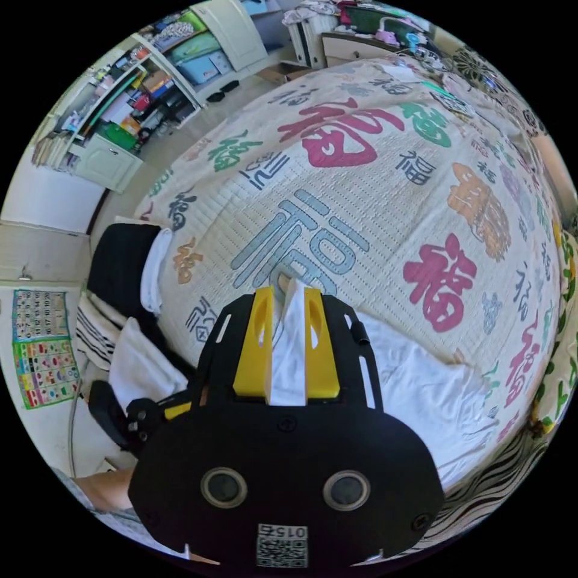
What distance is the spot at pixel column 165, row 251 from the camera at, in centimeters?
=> 25.7 centimeters
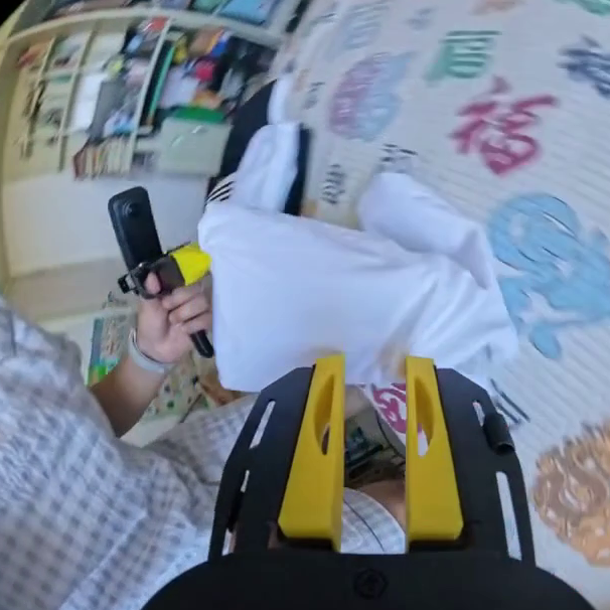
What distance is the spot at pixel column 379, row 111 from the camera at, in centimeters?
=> 34.1 centimeters
